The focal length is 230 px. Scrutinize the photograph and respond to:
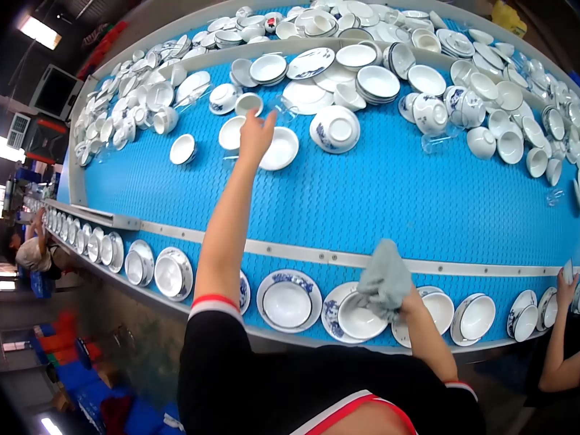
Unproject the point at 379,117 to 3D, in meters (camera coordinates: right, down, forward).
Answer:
(0.232, -0.264, 0.514)

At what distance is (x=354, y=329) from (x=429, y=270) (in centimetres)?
22.3

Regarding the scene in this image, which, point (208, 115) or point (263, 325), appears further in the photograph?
point (208, 115)

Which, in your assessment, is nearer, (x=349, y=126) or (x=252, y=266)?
(x=349, y=126)

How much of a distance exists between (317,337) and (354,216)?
0.303 m

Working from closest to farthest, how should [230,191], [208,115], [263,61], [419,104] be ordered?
[230,191] → [419,104] → [263,61] → [208,115]

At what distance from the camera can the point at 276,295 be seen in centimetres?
48.9

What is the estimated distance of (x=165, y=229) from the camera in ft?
2.052

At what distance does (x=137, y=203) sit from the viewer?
27.13 inches

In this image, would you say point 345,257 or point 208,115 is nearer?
point 345,257

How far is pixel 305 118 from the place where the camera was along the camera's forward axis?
561 millimetres

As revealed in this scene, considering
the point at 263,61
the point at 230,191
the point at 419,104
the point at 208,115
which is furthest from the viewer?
the point at 208,115

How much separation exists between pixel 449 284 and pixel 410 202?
0.227 m

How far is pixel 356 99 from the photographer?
517mm

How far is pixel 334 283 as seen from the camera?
1.624 feet

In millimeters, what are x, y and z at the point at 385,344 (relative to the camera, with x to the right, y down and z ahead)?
(228, 310, 446)

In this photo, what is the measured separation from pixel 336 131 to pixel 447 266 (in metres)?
0.415

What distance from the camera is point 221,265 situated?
33.7cm

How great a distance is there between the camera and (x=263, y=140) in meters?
0.396

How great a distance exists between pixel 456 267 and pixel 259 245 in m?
0.494

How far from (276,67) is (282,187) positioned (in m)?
0.367

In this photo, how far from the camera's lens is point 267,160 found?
1.797 ft

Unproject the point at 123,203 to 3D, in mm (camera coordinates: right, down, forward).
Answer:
(-666, -57, 716)
